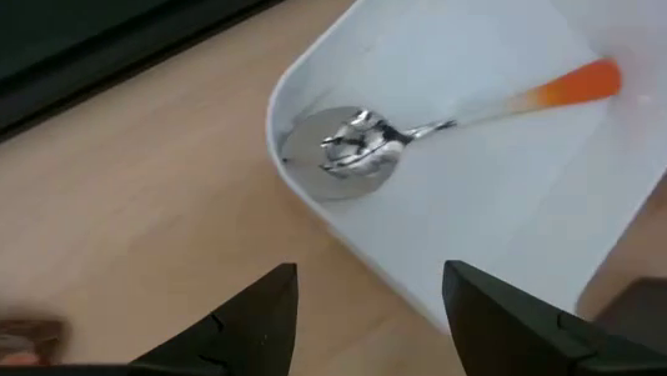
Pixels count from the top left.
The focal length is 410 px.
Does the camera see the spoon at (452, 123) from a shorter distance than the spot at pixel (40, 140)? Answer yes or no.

no

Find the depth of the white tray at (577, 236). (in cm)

The white tray at (577, 236) sits about 21.3 cm away.

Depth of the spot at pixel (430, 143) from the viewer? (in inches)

The spot at pixel (430, 143) sits about 8.0 in away.

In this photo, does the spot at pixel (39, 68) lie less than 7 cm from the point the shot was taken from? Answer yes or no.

no

